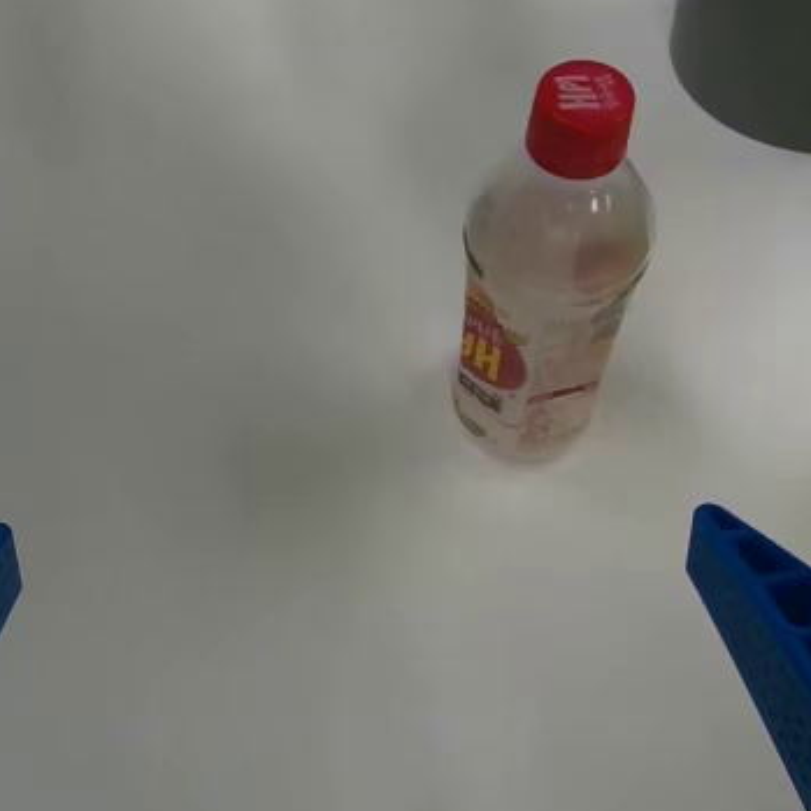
The real width of the bottle at (558,247) is roughly 2.4 inches.
